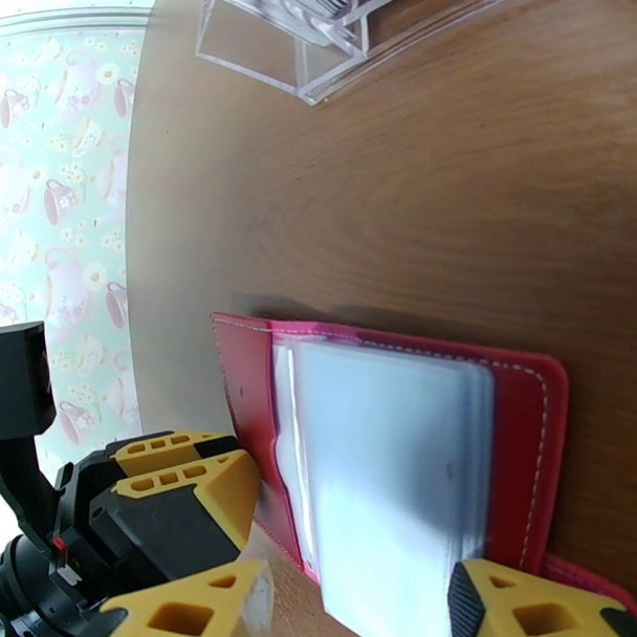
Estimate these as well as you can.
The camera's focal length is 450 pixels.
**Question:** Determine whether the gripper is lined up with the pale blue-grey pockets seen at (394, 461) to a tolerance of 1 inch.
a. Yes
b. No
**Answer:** a

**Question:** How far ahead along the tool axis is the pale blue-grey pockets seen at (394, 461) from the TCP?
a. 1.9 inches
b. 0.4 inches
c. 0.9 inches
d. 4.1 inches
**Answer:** c

